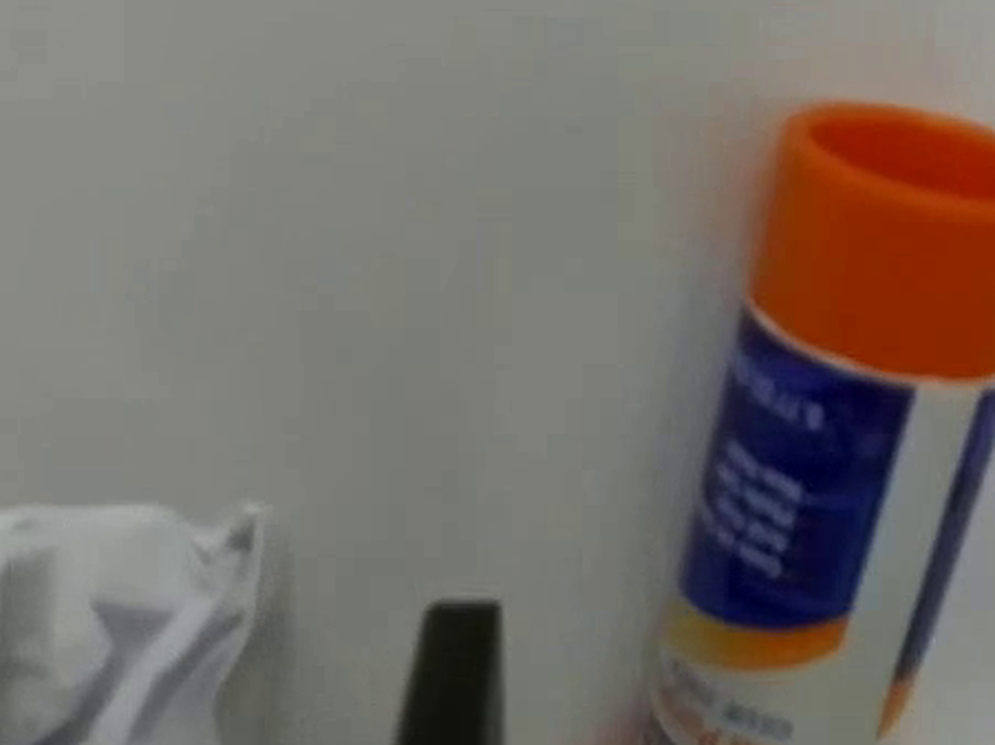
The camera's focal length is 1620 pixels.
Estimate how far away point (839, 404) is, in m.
0.139
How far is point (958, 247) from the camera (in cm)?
13.4
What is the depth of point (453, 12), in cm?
14.5
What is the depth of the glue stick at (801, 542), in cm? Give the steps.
Actual size ~ 2.5 cm
Edge pixels: (691, 509), (949, 587)
Size in pixels = sqrt((949 - 691)**2 + (587 - 509)**2) = 270 px
Distance = focal length * actual size / size in pixels = 1620 * 2.5 / 270 = 15.0 cm
